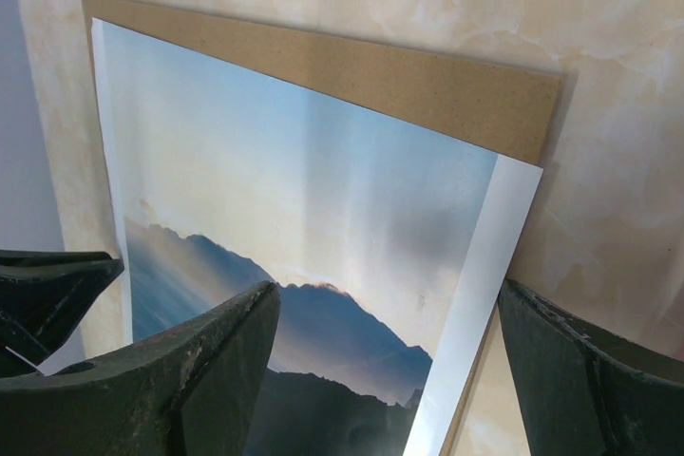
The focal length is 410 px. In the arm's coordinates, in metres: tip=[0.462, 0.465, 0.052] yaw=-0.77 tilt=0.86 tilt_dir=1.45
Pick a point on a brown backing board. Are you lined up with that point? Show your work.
Brown backing board: pixel (481, 102)
Where the gripper would land if it went straight down: (423, 270)
Error right in the picture ≈ 0.024 m
Error up in the picture ≈ 0.065 m
Picture right, in the arm's axes = (cos(yaw), sin(yaw)) = (cos(-0.77), sin(-0.77)) = (0.718, -0.696)
Picture up, in the arm's axes = (-sin(yaw), cos(yaw)) = (0.696, 0.718)
Move = error right × picture right + error up × picture up = 0.024 × (0.718, -0.696) + 0.065 × (0.696, 0.718) = (0.062, 0.030) m
Goal = tip + move = (0.462, 0.465) + (0.062, 0.030) = (0.524, 0.495) m
Length of the move = √(0.062² + 0.030²) = 0.069 m
Lined up (within 0.02 m)? 0.069 ≥ 0.02, so no
